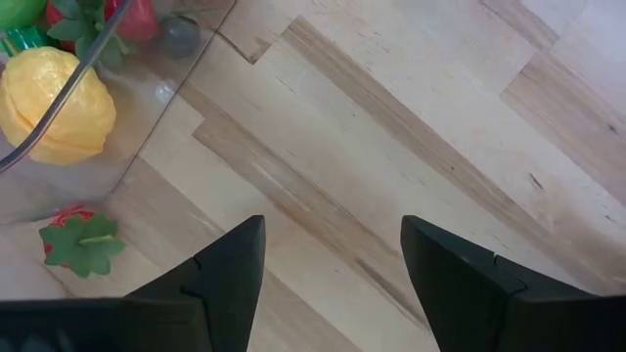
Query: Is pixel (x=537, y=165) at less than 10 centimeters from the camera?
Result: no
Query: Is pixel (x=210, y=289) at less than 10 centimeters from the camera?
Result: yes
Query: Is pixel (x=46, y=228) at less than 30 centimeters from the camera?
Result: yes
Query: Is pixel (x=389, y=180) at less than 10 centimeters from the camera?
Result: no
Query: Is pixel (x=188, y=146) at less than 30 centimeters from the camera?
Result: yes
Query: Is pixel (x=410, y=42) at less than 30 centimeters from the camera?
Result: yes
